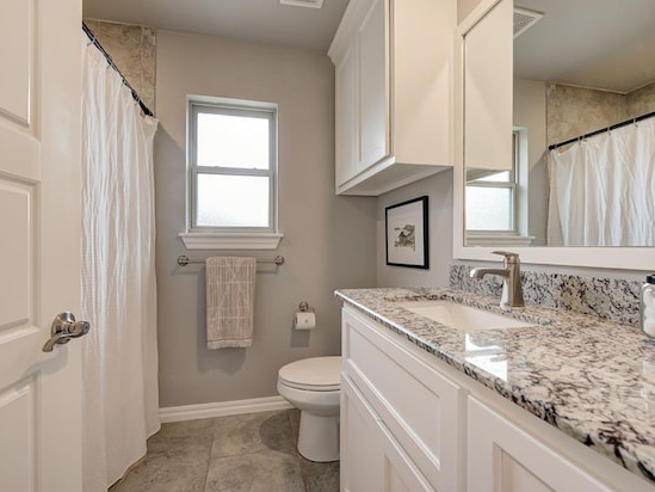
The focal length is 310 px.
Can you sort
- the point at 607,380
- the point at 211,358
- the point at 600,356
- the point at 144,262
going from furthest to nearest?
the point at 211,358 > the point at 144,262 > the point at 600,356 > the point at 607,380

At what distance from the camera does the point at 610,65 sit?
2.96 ft

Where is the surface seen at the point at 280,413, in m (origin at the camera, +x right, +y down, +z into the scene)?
(-0.31, 1.10, 2.05)

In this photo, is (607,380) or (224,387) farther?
(224,387)

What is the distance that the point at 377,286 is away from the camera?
2271 mm

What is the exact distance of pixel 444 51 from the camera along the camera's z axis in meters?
1.42

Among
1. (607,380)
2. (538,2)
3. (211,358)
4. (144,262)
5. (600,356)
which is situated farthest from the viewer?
(211,358)

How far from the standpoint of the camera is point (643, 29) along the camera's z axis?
2.72 feet

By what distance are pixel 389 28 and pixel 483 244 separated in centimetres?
101

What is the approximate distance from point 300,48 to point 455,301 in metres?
1.92

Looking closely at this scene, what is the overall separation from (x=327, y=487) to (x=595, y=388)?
4.51 feet

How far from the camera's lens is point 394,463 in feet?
2.78

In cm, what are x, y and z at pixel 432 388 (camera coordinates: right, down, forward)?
(22, 30, 68)

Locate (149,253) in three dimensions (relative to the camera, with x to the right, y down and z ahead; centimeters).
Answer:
(-103, 4, 174)

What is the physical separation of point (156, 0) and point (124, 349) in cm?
186

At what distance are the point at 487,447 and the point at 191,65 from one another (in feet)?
7.73

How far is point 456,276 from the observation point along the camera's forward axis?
1.47m

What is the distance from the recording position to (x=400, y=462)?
2.67 feet

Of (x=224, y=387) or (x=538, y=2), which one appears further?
(x=224, y=387)

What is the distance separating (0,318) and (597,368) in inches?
42.6

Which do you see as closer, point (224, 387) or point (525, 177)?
point (525, 177)

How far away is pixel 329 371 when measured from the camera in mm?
1686

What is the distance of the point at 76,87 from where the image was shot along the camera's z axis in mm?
796
